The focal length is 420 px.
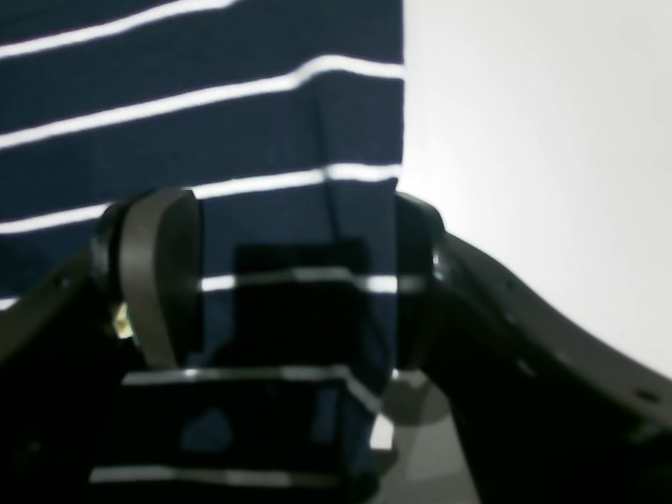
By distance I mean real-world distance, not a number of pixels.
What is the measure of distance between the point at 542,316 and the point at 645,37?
0.107m

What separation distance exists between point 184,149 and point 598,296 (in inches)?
4.80

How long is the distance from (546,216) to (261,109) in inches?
3.35

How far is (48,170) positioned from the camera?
10.7 cm

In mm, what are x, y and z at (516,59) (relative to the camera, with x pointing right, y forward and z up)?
(52, 123, 55)

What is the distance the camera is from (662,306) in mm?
126

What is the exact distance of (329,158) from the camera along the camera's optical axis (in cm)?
10.3

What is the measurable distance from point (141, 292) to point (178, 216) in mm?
19

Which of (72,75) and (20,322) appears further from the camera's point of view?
(72,75)

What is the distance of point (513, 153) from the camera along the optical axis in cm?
12.3

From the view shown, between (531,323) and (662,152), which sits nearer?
(531,323)

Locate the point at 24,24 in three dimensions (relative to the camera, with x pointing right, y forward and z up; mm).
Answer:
(-84, 106, 61)

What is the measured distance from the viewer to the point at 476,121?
122 mm

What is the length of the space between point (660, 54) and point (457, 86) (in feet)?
0.192

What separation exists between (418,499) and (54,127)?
0.144 m

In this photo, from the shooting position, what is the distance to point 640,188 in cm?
12.5

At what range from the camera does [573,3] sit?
12.3 cm

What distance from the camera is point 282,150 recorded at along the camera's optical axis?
0.344 feet

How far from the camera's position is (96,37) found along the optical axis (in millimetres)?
107

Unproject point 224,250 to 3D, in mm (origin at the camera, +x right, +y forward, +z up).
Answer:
(-28, 103, 0)
